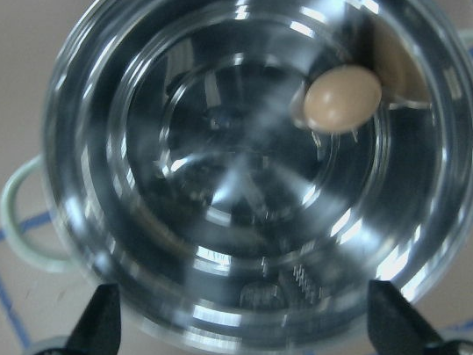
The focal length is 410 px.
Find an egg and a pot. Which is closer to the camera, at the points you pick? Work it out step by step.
Egg: pixel (342, 97), depth ≈ 27.1 cm
Pot: pixel (243, 227), depth ≈ 30.8 cm
Compare the depths: 27.1 < 30.8
Closer to the camera: egg
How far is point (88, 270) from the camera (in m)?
0.228
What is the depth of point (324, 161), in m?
0.307
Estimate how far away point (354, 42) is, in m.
0.263
